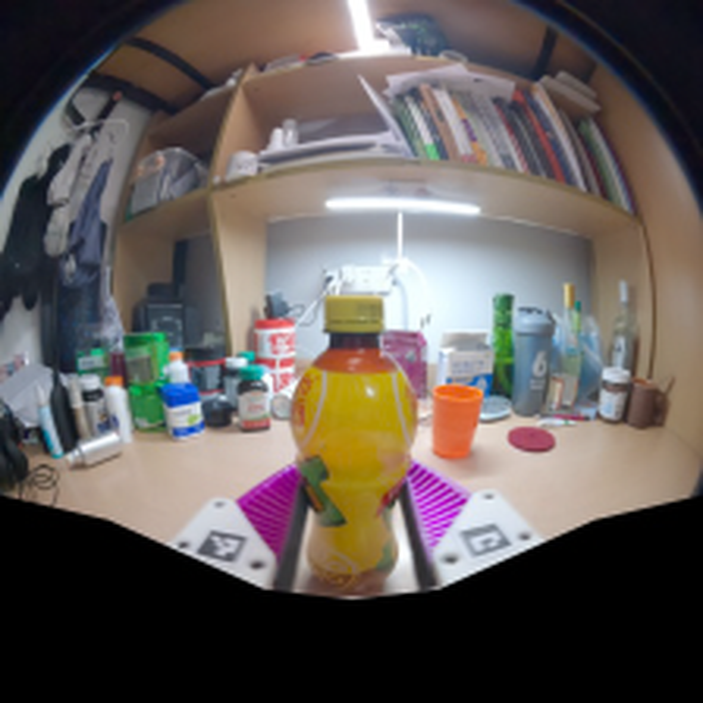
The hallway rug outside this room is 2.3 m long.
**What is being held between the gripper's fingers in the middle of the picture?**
It is a plastic drink bottle with a cap.

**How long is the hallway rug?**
It is 2.3 m long.

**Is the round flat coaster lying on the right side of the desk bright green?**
No, it's dark red.

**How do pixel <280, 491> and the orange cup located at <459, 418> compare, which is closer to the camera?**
Pixel <280, 491>.

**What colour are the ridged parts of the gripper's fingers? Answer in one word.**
Purple

